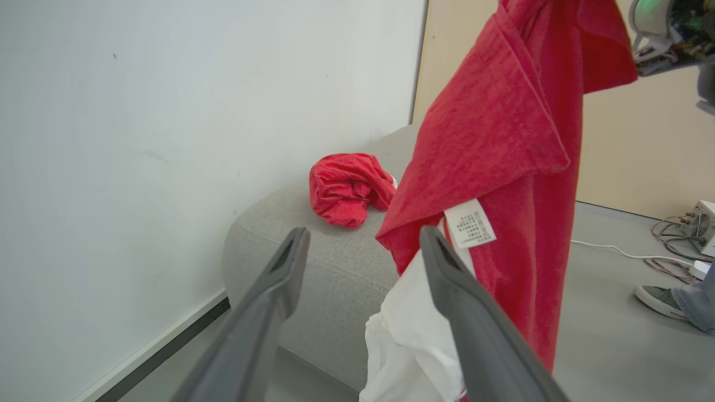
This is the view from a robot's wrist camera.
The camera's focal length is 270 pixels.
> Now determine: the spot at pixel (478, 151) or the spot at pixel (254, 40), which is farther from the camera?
the spot at pixel (254, 40)
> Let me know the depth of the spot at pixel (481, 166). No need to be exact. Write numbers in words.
eighteen centimetres
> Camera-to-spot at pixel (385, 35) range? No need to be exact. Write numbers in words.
one hundred seven centimetres
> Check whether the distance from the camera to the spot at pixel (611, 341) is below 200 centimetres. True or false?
true
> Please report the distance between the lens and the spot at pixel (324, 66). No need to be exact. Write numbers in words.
eighty centimetres
